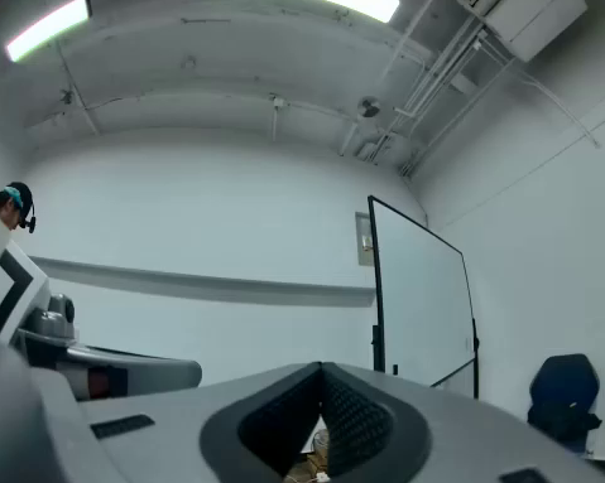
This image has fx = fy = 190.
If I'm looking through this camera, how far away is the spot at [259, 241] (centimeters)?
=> 142 cm
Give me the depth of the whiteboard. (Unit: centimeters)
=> 76 cm
